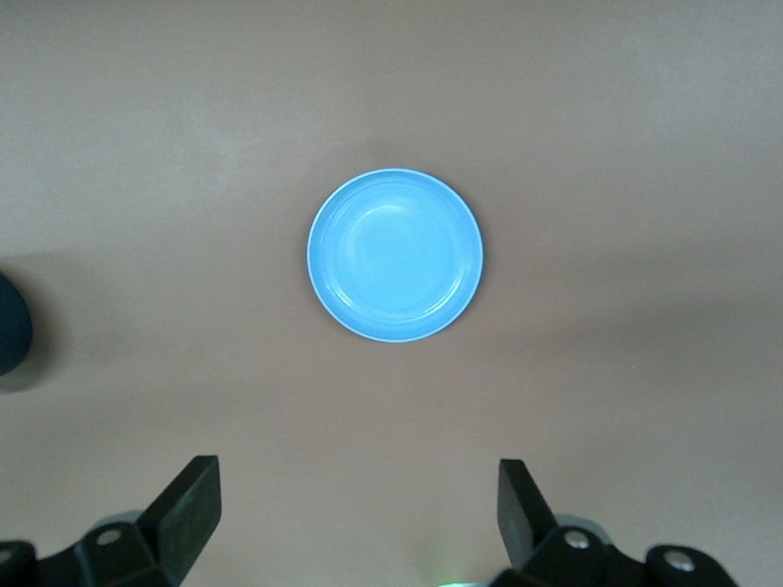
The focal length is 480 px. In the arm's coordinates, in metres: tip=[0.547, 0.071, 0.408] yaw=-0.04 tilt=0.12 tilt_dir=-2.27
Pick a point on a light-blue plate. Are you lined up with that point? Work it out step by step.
Light-blue plate: pixel (395, 253)
Spot straight below the gripper: (407, 273)
Gap right in the image ≈ -0.014 m
Gap up in the image ≈ 0.023 m
Image right, in the arm's axes = (cos(yaw), sin(yaw)) = (cos(-0.04), sin(-0.04)) = (0.999, -0.040)
Image up, in the arm's axes = (-sin(yaw), cos(yaw)) = (0.040, 0.999)
Move = gap right × image right + gap up × image up = -0.014 × (0.999, -0.040) + 0.023 × (0.040, 0.999) = (-0.013, 0.024) m
Target = tip + move = (0.547, 0.071) + (-0.013, 0.024) = (0.534, 0.095) m
Distance to move = √((-0.013)² + 0.024²) = 0.027 m
Lined up (within 0.02 m)? 0.027 ≥ 0.02, so no
